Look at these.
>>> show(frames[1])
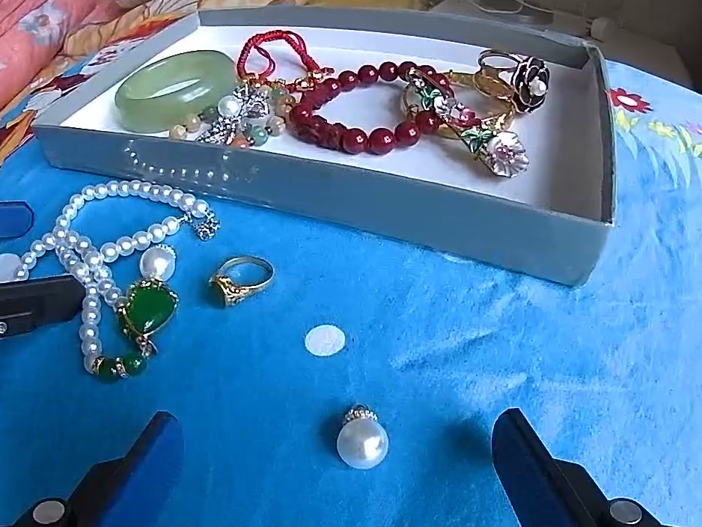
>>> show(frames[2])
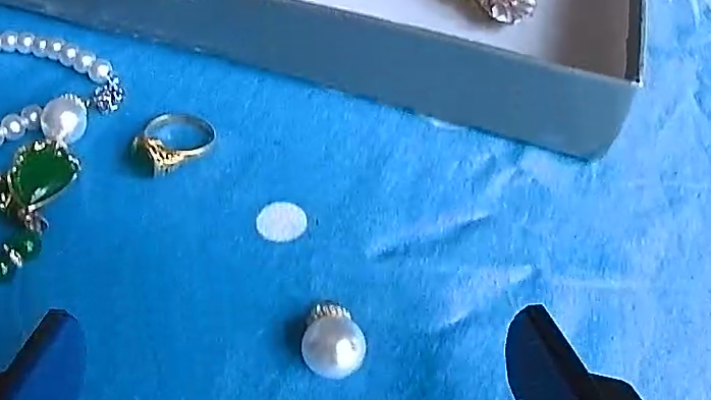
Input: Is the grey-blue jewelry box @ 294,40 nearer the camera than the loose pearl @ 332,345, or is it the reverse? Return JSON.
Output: {"value": "loose pearl"}
